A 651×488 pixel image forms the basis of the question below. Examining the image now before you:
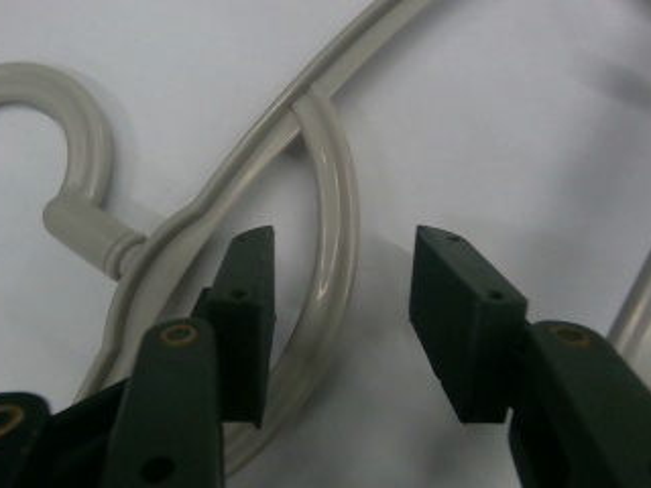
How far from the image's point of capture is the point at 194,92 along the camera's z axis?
0.125 meters

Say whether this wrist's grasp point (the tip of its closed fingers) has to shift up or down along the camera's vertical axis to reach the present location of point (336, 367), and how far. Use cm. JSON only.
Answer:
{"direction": "down", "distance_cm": 2.6}

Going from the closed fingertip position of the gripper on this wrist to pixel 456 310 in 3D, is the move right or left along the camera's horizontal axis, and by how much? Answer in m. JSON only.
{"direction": "right", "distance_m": 0.019}

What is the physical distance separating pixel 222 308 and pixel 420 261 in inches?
1.68

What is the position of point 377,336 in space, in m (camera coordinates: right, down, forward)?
(0.013, 0.024, 0.117)

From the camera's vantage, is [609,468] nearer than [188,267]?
Yes

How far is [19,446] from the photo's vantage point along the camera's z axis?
48 millimetres

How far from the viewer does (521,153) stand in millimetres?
122

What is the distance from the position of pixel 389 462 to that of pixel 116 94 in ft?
0.414

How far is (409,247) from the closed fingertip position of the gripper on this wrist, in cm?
2.1

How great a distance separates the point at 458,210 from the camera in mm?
121

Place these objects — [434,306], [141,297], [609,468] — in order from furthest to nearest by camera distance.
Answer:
[141,297] > [434,306] > [609,468]

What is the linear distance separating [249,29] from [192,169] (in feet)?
0.146

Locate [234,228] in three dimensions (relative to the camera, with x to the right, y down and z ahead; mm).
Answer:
(-25, -4, 120)

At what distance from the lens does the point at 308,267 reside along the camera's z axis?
119mm

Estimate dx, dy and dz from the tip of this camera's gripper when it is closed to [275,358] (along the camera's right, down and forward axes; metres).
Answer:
(-0.016, 0.023, 0.001)

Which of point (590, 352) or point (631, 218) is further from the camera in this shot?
point (631, 218)

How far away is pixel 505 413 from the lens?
0.075m

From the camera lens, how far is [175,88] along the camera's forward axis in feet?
0.411

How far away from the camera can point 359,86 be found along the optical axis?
12.5 cm

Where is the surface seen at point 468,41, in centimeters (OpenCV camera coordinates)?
(4.0, -5.7, 12.6)

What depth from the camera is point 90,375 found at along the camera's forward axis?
0.368 feet

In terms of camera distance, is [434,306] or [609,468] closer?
[609,468]

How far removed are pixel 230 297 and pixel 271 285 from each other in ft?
0.071

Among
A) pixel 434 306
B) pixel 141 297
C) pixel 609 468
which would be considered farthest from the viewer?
pixel 141 297

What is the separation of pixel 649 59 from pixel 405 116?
0.069 m

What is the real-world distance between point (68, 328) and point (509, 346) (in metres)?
0.110
